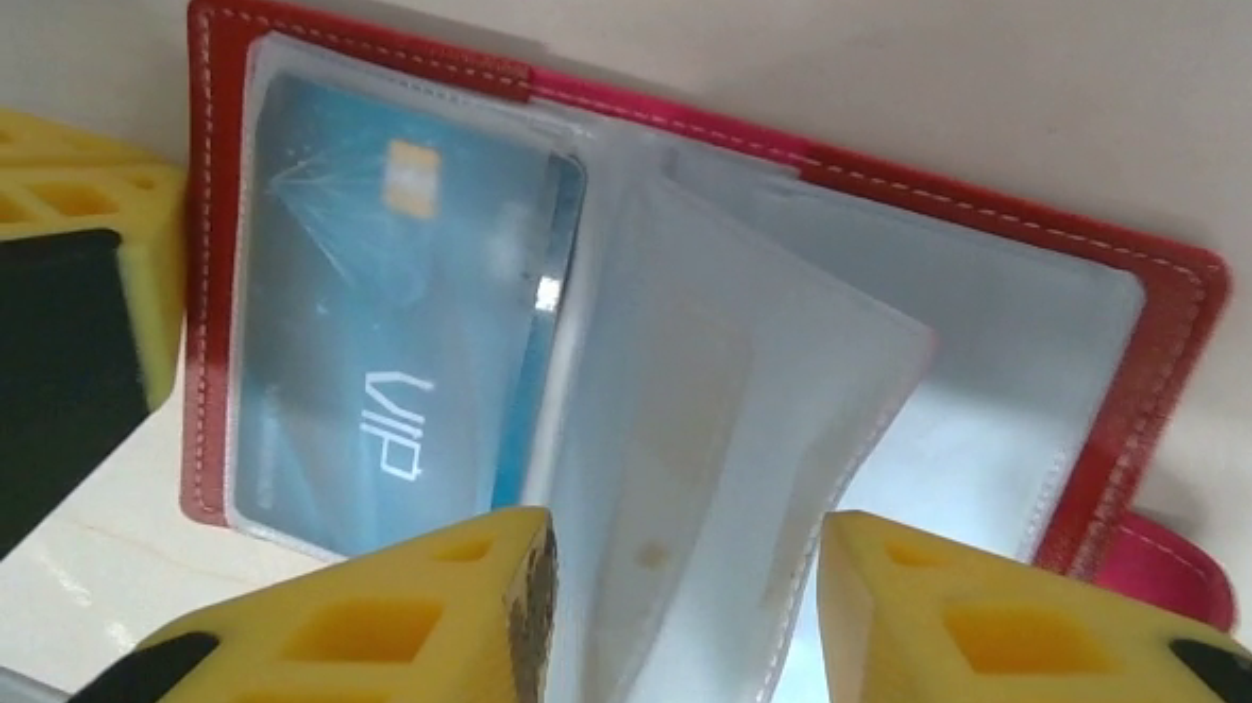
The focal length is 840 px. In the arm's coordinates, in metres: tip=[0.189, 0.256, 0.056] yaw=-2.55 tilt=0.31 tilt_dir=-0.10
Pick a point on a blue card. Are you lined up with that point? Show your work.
Blue card: at (394, 323)
Spot straight below the gripper: (744, 409)
Error right in the picture ≈ -0.059 m
Error up in the picture ≈ 0.009 m
Picture right, in the arm's axes = (cos(yaw), sin(yaw)) = (cos(-2.55), sin(-2.55)) = (-0.830, -0.558)
Picture up, in the arm's axes = (-sin(yaw), cos(yaw)) = (0.558, -0.830)
Move = error right × picture right + error up × picture up = -0.059 × (-0.830, -0.558) + 0.009 × (0.558, -0.830) = (0.054, 0.025) m
Goal = tip + move = (0.189, 0.256) + (0.054, 0.025) = (0.243, 0.281) m
Distance to move = √(0.054² + 0.025²) = 0.060 m
Lined up (within 0.02 m)? 0.060 ≥ 0.02, so no
